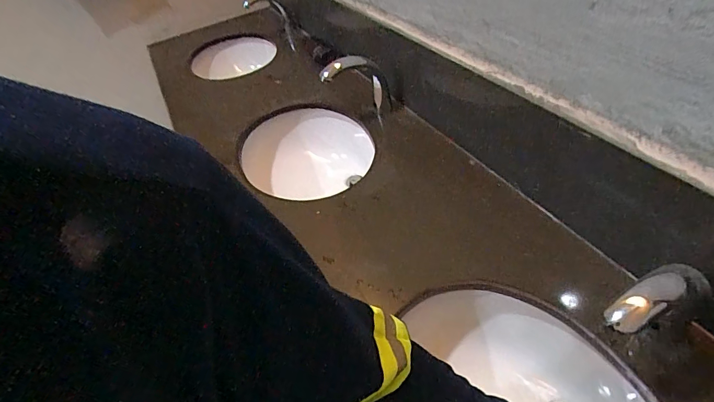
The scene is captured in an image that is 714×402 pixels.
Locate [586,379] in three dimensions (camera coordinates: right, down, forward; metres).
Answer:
(0.384, 0.299, 0.669)

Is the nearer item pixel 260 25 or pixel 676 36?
pixel 676 36

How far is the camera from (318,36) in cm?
140.4

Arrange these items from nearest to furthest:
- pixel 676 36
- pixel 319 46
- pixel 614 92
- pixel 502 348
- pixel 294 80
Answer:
pixel 676 36
pixel 614 92
pixel 502 348
pixel 319 46
pixel 294 80

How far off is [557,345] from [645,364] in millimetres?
128

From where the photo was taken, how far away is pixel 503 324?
2.338ft

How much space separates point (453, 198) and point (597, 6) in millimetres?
427

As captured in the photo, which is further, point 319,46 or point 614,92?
point 319,46

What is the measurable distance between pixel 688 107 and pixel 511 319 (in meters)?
0.409

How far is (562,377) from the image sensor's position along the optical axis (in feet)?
2.252

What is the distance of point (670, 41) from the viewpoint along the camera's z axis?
0.480m

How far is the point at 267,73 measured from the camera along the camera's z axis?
1.623 m

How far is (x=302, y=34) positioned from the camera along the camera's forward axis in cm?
147.2

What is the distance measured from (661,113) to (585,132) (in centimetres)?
9.9

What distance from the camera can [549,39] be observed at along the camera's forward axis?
64.3 centimetres

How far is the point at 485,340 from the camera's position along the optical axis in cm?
73.7

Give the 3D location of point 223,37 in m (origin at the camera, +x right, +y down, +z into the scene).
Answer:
(-0.572, -0.699, 1.712)

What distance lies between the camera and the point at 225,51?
168.1 centimetres

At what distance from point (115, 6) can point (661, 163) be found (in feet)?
6.340

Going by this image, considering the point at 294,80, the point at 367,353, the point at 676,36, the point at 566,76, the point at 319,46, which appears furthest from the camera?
the point at 294,80

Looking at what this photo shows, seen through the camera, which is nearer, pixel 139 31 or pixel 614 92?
pixel 614 92

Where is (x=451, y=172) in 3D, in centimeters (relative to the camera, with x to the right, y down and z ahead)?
(21.4, -6.3, 90.7)

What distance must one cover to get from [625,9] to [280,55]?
50.26 inches
